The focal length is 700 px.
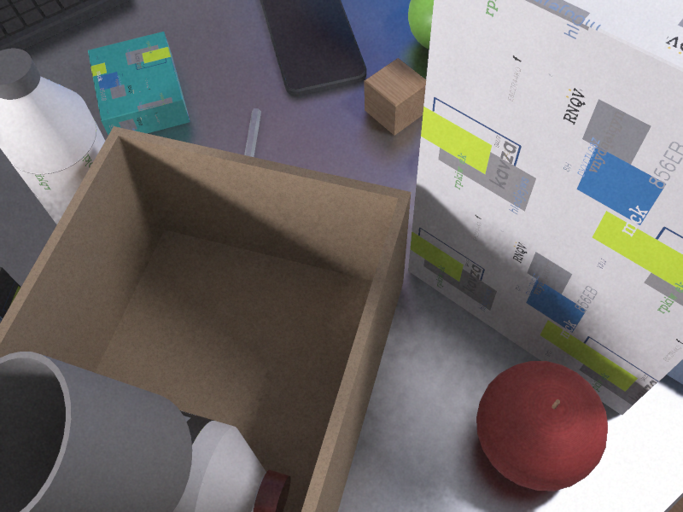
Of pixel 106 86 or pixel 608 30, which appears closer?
pixel 608 30

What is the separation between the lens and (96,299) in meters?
0.477

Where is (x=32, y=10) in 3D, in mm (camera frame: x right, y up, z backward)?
(-294, 234, -668)

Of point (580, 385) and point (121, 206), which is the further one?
point (121, 206)

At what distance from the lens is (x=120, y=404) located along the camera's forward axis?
33.8cm

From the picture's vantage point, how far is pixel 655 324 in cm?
37.6

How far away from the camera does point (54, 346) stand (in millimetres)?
440

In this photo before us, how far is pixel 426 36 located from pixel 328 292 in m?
0.250

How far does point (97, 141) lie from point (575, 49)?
1.095 ft

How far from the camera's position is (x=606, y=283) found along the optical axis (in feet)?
1.241

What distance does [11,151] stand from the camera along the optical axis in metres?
0.454

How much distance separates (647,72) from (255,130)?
1.266 ft

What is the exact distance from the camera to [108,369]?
50.2cm

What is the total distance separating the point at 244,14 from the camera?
2.228ft

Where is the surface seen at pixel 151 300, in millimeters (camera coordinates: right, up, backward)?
(-143, -34, -527)

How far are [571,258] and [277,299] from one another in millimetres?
226

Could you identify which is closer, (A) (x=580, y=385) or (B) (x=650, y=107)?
(B) (x=650, y=107)
